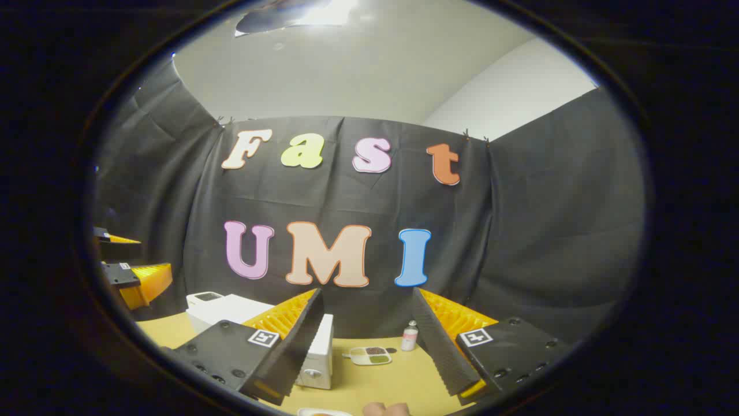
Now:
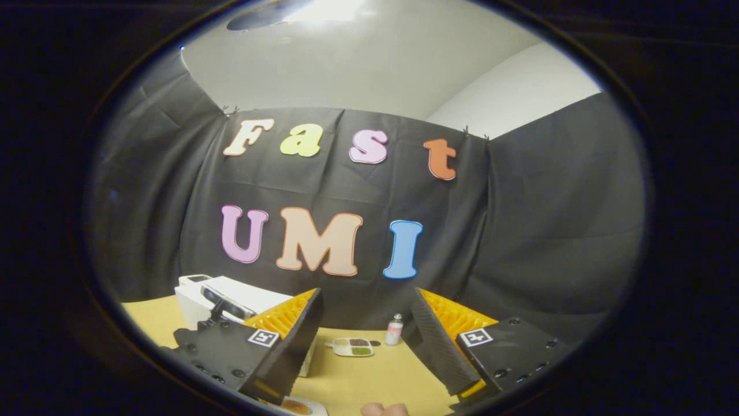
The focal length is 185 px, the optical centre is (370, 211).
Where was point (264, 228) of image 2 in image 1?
[271, 244]
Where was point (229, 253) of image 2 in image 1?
[236, 270]
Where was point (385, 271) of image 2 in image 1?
[397, 280]
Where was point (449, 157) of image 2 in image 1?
[452, 162]
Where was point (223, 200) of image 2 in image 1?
[225, 216]
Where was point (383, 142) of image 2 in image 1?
[386, 150]
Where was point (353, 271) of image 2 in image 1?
[365, 282]
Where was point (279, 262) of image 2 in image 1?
[289, 277]
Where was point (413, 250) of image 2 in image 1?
[422, 257]
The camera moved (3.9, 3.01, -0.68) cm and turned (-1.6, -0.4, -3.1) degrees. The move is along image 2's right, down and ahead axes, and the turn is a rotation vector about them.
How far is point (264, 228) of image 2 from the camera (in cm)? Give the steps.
In image 1: (271, 244)
Lens distortion: too large to triangulate
Depth by eye ≈ 74.4 cm
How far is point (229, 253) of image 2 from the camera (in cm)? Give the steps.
In image 1: (236, 270)
Lens distortion: too large to triangulate
Depth by eye ≈ 69.3 cm
